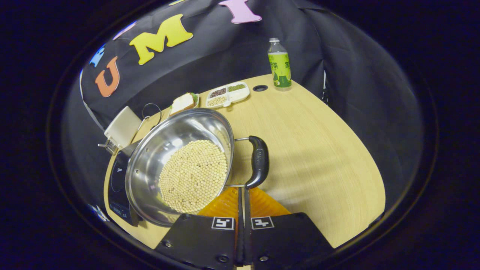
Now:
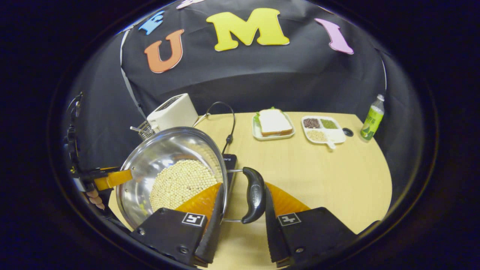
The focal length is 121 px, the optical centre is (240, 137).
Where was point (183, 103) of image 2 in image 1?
[125, 114]
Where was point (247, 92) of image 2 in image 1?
[171, 89]
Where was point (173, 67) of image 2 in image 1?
[116, 89]
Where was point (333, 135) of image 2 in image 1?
[235, 96]
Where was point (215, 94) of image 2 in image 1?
[149, 98]
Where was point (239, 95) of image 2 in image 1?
[166, 93]
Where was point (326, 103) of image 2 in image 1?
[248, 72]
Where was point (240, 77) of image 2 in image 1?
[161, 78]
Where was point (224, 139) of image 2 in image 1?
hidden
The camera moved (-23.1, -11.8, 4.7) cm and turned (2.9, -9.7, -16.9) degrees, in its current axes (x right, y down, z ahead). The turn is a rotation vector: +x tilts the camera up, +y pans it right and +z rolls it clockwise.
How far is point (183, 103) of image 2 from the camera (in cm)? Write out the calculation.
Same point in image 1: (125, 114)
Lens distortion: too large to triangulate
Depth by eye ≈ 46.8 cm
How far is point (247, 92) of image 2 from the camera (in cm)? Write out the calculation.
Same point in image 1: (171, 89)
Lens distortion: too large to triangulate
Depth by eye ≈ 58.7 cm
